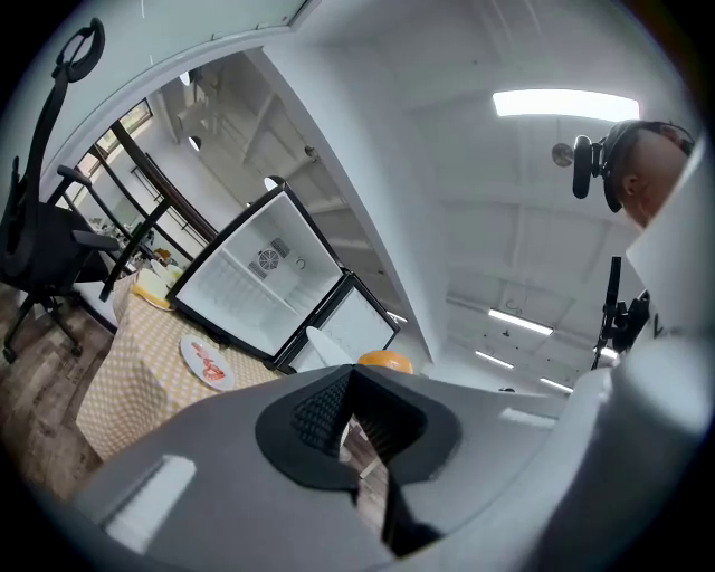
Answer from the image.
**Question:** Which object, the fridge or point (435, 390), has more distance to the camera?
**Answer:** fridge

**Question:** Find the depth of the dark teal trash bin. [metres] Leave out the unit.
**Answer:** not in this picture

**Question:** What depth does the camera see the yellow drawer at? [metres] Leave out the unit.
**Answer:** not found

